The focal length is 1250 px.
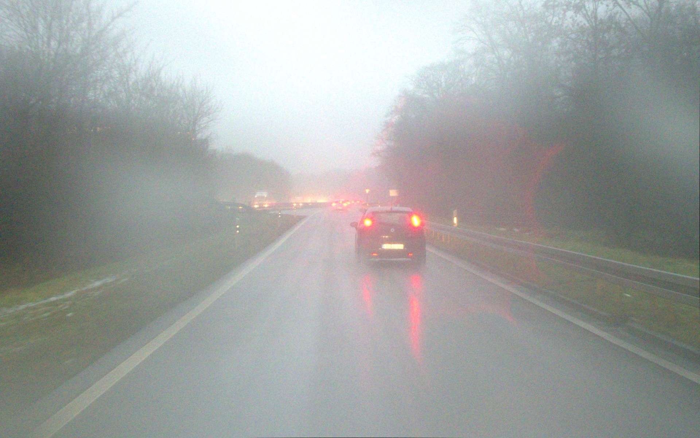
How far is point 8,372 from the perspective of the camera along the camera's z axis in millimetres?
11085

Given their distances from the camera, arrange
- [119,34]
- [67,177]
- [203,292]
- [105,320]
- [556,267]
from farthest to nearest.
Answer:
[119,34]
[67,177]
[556,267]
[203,292]
[105,320]

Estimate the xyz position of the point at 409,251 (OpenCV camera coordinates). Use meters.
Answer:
(1.45, 0.85, 29.11)

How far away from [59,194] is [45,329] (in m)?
18.5

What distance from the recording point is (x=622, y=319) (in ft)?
53.4

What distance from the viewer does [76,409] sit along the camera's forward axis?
361 inches

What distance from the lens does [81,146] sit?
40.4 metres

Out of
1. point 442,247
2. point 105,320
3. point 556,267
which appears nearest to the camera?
point 105,320

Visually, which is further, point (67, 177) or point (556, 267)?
point (67, 177)

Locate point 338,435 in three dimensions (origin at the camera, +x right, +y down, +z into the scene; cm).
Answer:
(-6, 144, 823)

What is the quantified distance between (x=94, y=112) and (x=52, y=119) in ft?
5.41

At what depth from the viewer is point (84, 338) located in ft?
44.6

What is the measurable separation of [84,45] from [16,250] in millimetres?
7786

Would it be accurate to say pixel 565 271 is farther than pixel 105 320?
Yes

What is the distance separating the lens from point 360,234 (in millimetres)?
29140

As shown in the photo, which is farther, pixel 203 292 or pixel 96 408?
pixel 203 292

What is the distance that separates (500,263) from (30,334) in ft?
57.7

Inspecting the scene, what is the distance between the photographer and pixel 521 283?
24.1 meters

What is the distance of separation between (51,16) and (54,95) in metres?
2.36

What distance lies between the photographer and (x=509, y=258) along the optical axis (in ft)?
101

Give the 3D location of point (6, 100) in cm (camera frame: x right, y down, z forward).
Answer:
(-825, -273, 3019)

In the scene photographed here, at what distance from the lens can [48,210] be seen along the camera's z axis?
108ft

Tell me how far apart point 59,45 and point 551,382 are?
28737 mm
